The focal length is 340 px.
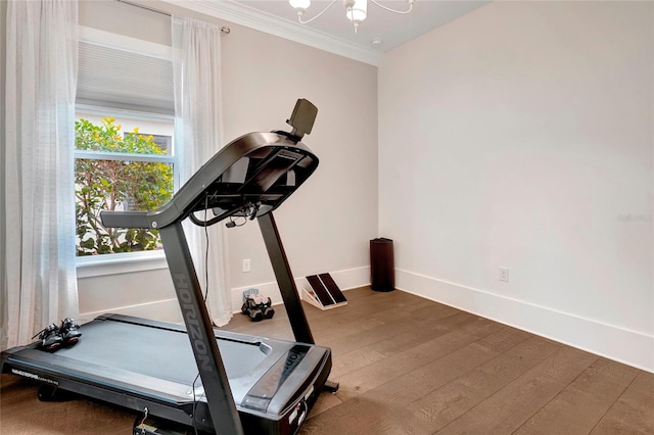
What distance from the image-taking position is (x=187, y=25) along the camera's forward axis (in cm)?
268

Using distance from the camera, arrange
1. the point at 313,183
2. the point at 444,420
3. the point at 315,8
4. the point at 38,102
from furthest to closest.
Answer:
the point at 313,183 → the point at 315,8 → the point at 38,102 → the point at 444,420

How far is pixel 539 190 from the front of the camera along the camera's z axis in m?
2.60

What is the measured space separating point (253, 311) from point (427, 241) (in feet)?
6.07

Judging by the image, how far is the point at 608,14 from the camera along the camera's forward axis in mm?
2197

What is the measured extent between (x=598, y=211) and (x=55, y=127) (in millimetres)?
3652

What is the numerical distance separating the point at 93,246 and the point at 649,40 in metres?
4.01

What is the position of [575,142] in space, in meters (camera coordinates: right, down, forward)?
(1.75, -0.53, 2.38)

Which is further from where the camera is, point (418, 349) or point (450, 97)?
point (450, 97)

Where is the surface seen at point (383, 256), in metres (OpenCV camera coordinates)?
(0.62, 0.43, 3.71)

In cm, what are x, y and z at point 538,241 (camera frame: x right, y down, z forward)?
(164, 19, 263)

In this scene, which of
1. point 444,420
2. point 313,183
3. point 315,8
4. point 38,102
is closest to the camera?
point 444,420

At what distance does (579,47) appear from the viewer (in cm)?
234

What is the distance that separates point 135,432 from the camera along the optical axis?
1.46 metres

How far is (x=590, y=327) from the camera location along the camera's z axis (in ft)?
7.69

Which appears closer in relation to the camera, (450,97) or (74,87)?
(74,87)

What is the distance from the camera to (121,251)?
8.96 feet

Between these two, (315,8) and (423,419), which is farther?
(315,8)

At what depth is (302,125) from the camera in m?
1.42

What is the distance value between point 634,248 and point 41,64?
13.0 ft

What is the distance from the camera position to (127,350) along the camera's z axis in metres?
1.93

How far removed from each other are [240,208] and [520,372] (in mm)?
1917

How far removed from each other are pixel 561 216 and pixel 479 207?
0.65 metres
